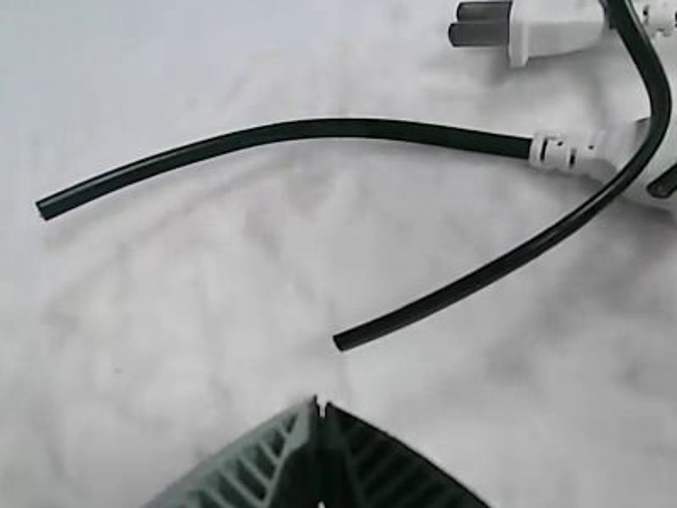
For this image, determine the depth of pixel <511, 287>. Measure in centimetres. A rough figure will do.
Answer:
roughly 15 cm
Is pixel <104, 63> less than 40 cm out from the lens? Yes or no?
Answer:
yes
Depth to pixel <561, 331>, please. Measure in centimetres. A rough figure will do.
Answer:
roughly 15 cm
